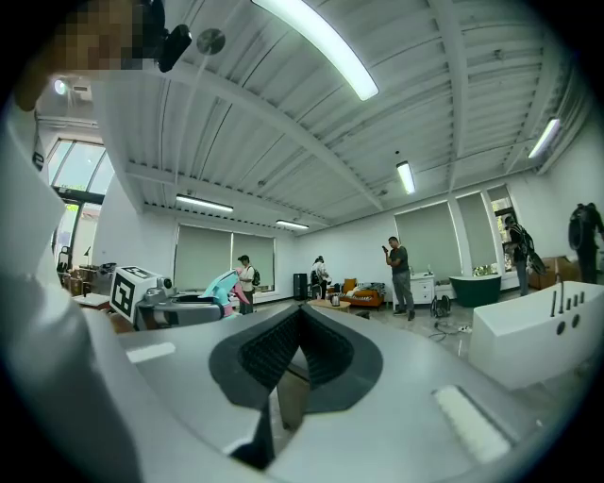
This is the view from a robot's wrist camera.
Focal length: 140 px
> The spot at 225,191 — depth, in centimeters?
About 264.1cm.
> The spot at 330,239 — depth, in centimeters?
About 522.1cm.
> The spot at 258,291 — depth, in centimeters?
About 502.5cm.
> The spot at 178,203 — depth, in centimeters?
About 302.3cm.
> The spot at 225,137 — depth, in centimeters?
About 153.8cm.
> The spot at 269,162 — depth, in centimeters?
About 214.4cm.
